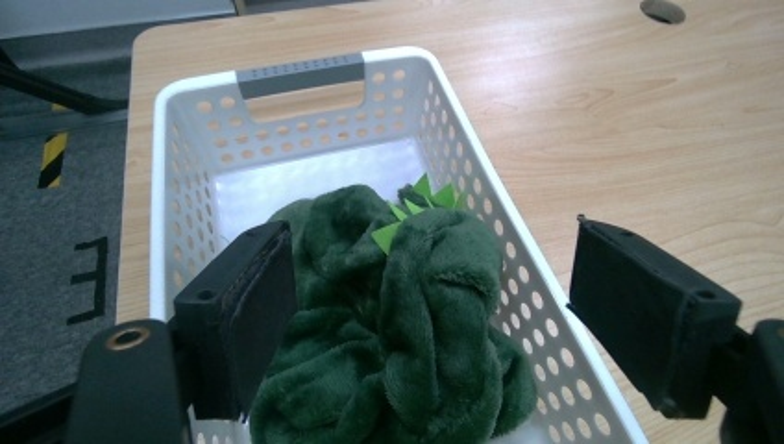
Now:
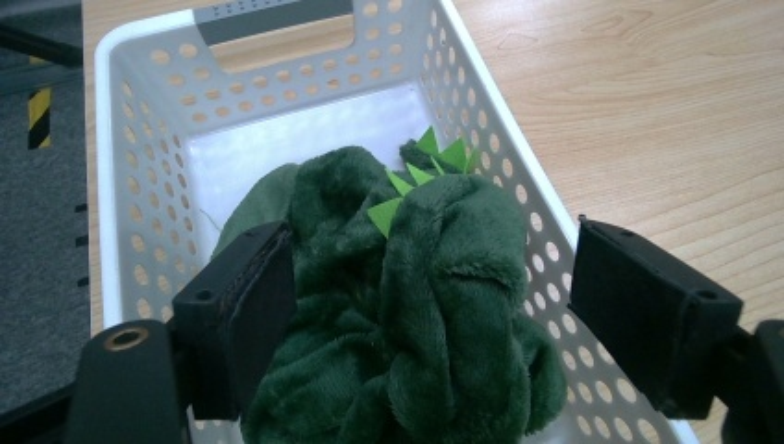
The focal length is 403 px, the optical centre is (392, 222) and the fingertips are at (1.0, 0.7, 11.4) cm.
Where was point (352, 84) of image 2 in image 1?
[359, 137]
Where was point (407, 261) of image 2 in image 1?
[403, 270]
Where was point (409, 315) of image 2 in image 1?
[404, 314]
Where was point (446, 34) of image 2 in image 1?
[440, 99]
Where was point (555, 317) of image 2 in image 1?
[528, 333]
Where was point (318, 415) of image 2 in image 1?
[321, 408]
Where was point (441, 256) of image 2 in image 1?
[430, 265]
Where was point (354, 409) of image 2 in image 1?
[352, 402]
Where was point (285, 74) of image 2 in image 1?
[304, 126]
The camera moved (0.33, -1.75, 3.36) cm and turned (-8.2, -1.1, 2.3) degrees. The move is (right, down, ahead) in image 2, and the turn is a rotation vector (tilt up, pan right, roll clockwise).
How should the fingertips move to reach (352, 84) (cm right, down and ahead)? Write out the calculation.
Match in image 1: (359, 137)
Lens distortion: small
With the camera's turn undone = (359, 137) rotated by (8.2, 1.1, -2.3) degrees = (361, 76)
Shift in x = 361 - 352 = 9 px, too small to triangulate
Depth: about 25.8 cm
Right of the camera = (x - centre x) * depth / focal length = (352 - 392) * 25.8 / 403 = -2.6 cm
Down from the camera = (y - centre y) * depth / focal length = (84 - 222) * 25.8 / 403 = -8.8 cm
Offset = (right, down, depth) - fingertips = (-2.6, -8.8, 25.8) - (1.0, 0.7, 11.4) = (-3.6, -9.5, 14.4) cm
Would closing now pinch that exact spot? no
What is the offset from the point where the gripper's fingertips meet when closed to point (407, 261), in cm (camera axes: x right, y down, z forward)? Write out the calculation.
Match in image 1: (403, 270)
Lens distortion: small
With the camera's turn undone = (403, 270) rotated by (8.2, 1.1, -2.3) degrees = (411, 211)
Shift in y = 211 - 261 = -50 px
Pixels from centre = 211 - 222 = -11 px
Depth = (focal length * move down - pixels from centre * move ahead) / shift = (403 * (-1.75) - (-11) * 3.36) / (-50) = (-705.25 - (-36.96)) / (-50) = -668.29 / (-50) = 13.4 cm
Right of the camera = (x - centre x) * depth / focal length = (407 - 392) * 13.4 / 403 = 0.5 cm
Down from the camera = (y - centre y) * depth / focal length = (261 - 222) * 13.4 / 403 = 1.3 cm
Offset = (right, down, depth) - fingertips = (0.5, 1.3, 13.4) - (1.0, 0.7, 11.4) = (-0.5, 0.6, 2.0) cm
Would closing now pinch that exact spot? no
